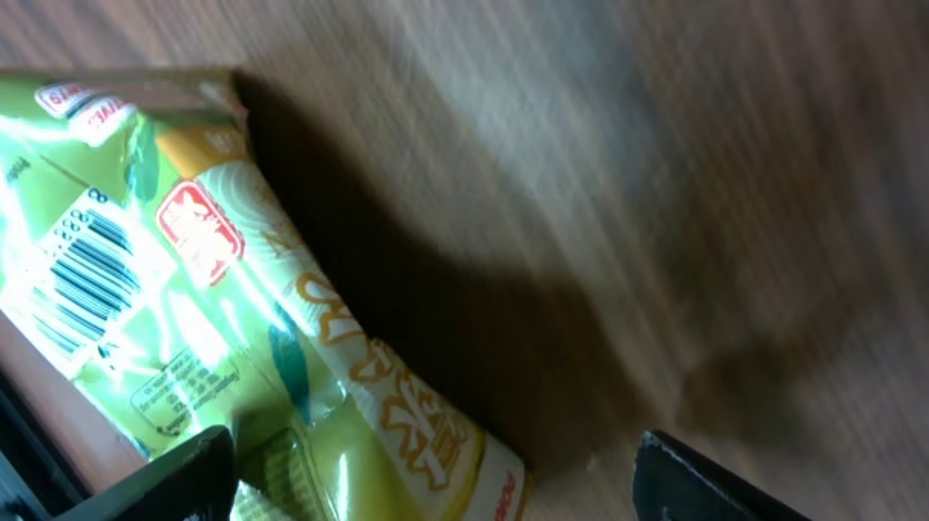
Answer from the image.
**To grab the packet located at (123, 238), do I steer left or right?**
Left, I think.

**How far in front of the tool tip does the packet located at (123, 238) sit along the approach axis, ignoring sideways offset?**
About 1.2 centimeters along the axis.

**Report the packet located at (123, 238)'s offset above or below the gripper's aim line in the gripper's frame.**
It's 4.0 centimeters up.

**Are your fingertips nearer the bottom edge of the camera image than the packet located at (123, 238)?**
Yes.

